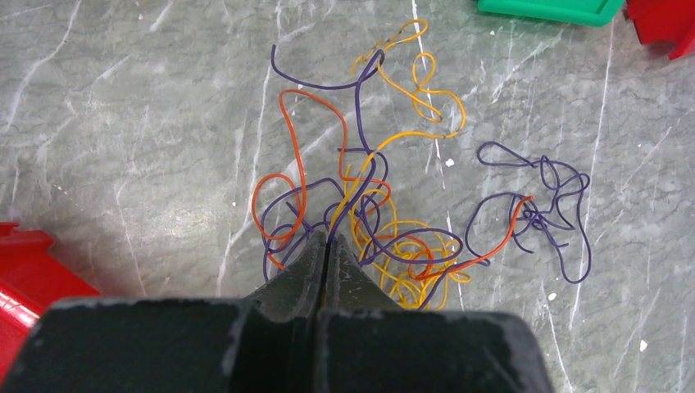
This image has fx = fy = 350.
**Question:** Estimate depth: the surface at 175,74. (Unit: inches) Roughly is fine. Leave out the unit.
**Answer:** 9

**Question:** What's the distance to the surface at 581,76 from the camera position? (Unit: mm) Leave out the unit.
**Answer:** 318

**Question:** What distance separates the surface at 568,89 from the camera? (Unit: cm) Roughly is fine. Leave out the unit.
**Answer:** 31

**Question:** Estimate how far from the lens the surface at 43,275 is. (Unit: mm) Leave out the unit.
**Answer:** 177

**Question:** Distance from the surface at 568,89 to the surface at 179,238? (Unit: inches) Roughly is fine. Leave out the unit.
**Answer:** 13

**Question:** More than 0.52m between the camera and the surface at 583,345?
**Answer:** Nope

